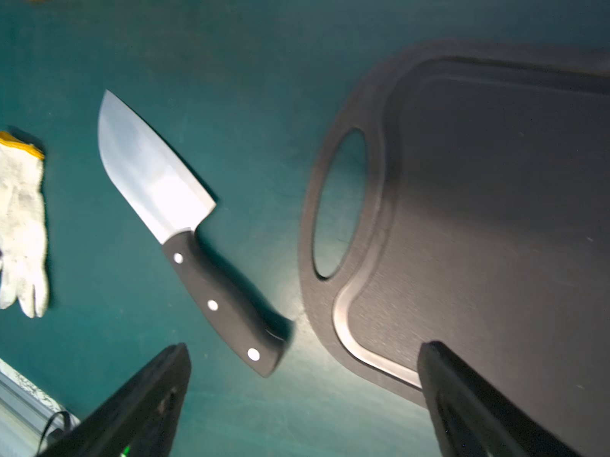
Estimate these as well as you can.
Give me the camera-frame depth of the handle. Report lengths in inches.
7.3
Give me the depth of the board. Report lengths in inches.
5.5
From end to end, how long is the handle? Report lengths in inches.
5.0
